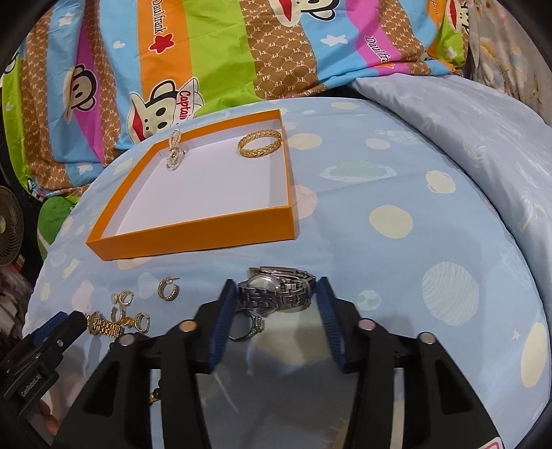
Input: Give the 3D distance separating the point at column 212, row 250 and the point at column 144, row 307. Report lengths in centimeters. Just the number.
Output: 7.1
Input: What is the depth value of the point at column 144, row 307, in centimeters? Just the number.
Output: 13.2
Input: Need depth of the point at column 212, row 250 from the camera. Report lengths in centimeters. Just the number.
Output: 15.3
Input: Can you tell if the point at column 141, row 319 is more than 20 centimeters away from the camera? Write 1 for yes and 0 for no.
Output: 0
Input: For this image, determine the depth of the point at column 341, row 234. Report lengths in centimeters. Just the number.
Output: 14.5
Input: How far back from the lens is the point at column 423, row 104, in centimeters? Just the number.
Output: 21.9
